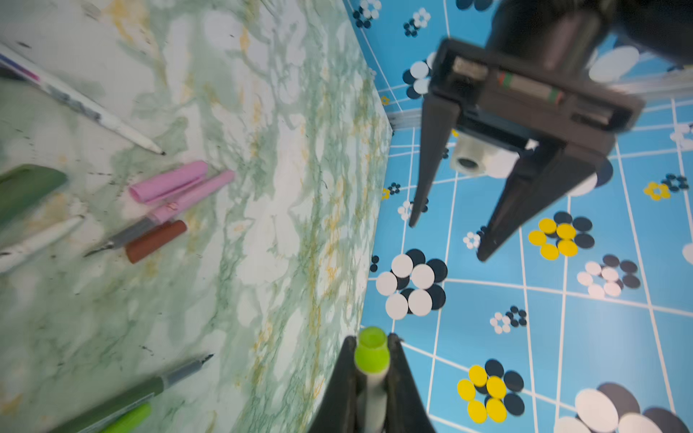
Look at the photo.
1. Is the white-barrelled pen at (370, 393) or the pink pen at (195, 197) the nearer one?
The closer one is the white-barrelled pen.
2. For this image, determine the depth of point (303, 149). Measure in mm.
Depth: 361 mm.
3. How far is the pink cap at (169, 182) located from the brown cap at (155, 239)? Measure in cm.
Around 4.3 cm.
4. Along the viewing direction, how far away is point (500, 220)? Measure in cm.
Around 15.5 cm.
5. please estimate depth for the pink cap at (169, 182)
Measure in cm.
Somewhere near 19.2 cm.
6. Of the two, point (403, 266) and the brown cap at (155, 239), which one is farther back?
I think point (403, 266).
